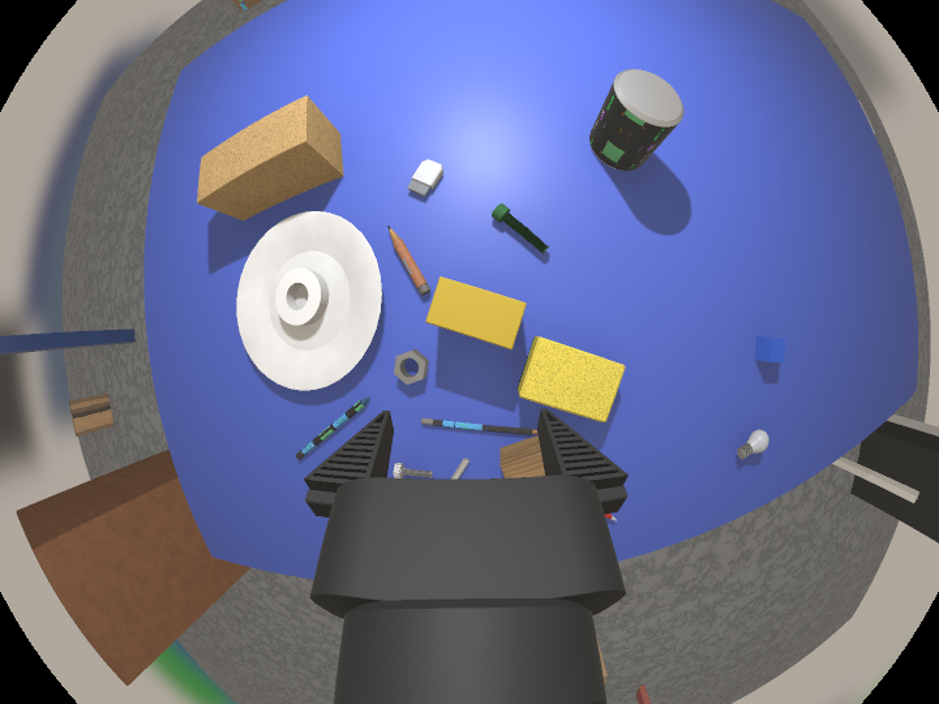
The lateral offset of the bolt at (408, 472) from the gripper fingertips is 2.5 inches to the left.
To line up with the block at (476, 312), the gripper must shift right.
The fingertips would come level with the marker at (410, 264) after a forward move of 8.7 inches.
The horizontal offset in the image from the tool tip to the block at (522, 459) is 2.1 inches to the right.
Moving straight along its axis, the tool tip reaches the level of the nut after 6.6 inches.
